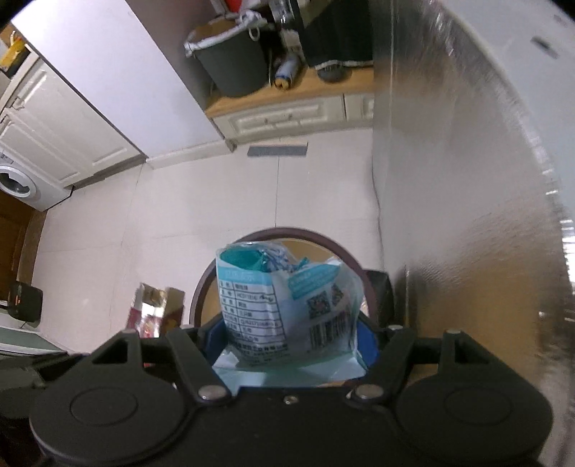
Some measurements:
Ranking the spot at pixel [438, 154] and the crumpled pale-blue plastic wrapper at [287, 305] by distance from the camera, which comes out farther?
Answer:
It would be the spot at pixel [438, 154].
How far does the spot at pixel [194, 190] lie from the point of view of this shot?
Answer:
1063mm from the camera.
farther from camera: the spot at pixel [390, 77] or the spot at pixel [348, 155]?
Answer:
That's the spot at pixel [348, 155].
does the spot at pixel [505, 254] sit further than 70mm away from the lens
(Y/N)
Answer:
Y
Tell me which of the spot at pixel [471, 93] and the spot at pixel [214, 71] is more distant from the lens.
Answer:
The spot at pixel [214, 71] is deeper.
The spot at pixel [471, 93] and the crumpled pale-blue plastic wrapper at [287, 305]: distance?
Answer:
Estimated: 169mm.
